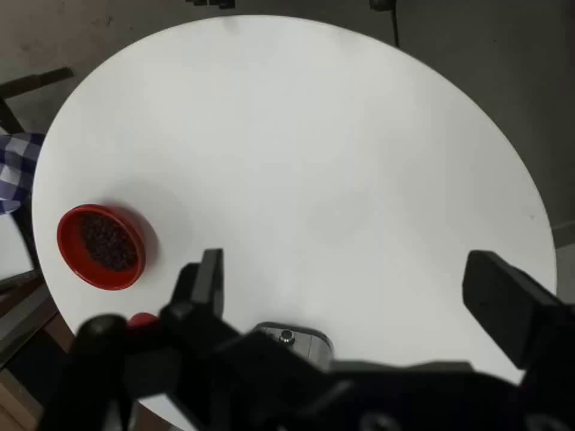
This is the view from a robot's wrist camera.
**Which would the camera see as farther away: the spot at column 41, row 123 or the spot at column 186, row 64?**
The spot at column 41, row 123.

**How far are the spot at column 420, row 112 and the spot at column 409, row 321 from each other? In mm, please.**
344 mm.

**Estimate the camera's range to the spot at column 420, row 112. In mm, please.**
593 mm.

